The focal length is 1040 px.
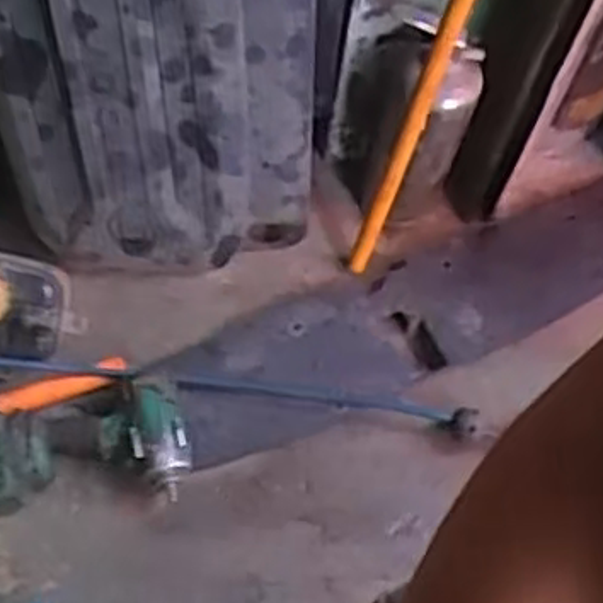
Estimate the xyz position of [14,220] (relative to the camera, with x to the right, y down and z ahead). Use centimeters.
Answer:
(-43.2, -12.1, 157.5)

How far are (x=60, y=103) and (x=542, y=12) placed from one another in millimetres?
605

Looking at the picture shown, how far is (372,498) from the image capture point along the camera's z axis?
1404 millimetres

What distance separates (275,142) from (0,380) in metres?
0.51

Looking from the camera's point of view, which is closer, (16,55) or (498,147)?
(16,55)

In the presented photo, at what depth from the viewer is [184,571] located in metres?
1.35

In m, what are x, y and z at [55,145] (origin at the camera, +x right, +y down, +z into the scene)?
(-0.310, -0.195, 1.326)

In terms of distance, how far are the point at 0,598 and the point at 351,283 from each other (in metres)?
0.68

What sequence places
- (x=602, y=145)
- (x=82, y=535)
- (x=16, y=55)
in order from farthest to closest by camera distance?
(x=602, y=145)
(x=82, y=535)
(x=16, y=55)

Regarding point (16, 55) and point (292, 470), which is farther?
point (292, 470)

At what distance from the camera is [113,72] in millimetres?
1220

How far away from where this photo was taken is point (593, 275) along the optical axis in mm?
1579

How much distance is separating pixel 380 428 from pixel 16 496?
1.652ft

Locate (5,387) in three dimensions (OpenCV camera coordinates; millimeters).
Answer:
(-415, 121, 1452)

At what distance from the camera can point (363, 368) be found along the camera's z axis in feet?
4.83

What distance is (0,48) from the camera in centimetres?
121.4

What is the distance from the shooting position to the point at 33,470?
130.2 centimetres

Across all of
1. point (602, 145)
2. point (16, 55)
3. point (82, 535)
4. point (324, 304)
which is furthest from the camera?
point (602, 145)

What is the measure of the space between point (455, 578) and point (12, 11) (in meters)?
1.00

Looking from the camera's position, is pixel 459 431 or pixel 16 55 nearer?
pixel 16 55

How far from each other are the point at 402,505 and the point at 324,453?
0.426ft

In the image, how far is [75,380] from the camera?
55.62 inches

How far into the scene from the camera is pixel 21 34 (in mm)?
1191
